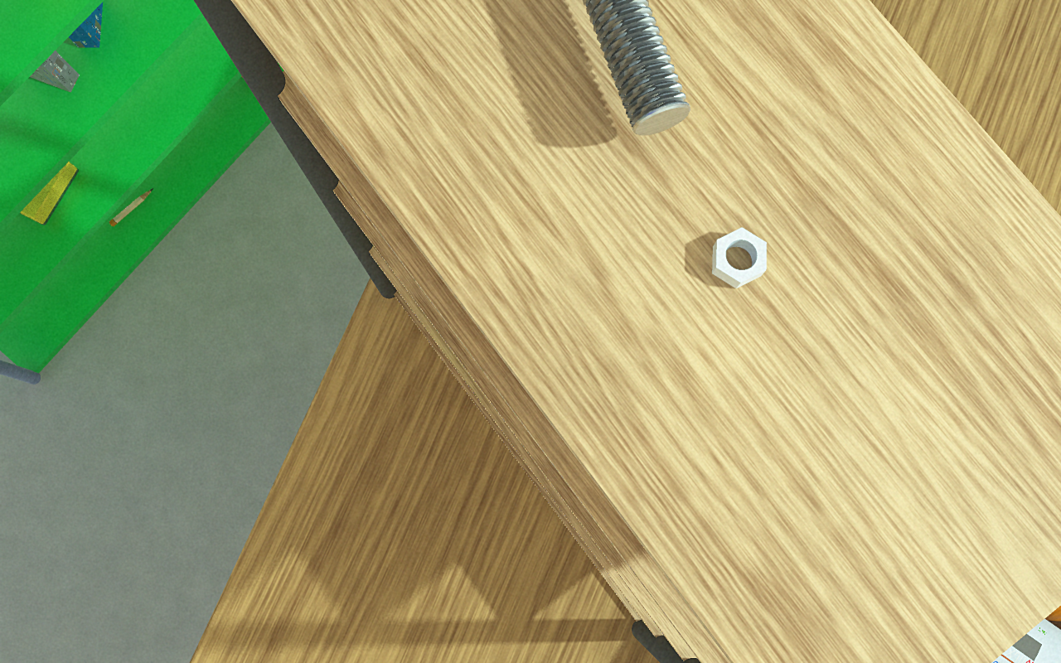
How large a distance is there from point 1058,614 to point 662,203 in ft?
2.150

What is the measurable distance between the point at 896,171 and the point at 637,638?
22.27 inches

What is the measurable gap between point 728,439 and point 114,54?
52.65 inches

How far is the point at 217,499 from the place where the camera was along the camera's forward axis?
5.604ft

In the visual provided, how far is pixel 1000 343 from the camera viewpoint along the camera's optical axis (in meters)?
0.342

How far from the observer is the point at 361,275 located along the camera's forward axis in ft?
5.837

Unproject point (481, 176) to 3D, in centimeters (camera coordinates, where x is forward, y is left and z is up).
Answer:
(35.4, 1.7, 5.2)

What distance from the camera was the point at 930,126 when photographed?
357 mm

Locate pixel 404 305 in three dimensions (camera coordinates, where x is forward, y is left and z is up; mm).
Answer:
(927, 112, 23)

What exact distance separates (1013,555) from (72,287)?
1.706 metres

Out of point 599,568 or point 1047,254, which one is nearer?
point 1047,254

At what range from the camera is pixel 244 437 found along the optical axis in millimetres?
1727

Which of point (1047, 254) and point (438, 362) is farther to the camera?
point (438, 362)

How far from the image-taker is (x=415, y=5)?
1.202ft

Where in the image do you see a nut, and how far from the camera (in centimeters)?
[744, 243], 34.3 centimeters

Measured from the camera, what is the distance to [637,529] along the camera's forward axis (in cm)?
33.1

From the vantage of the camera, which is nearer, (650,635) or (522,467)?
(650,635)

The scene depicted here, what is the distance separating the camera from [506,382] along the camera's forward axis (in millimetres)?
484
